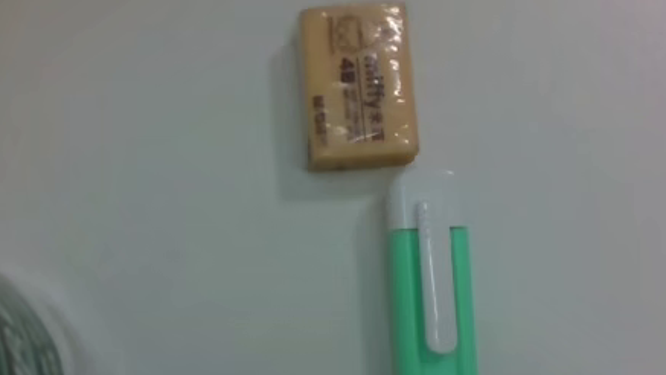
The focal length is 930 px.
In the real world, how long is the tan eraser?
1.3 inches
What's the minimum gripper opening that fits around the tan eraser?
0.9 inches
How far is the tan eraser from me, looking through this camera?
7.6 inches
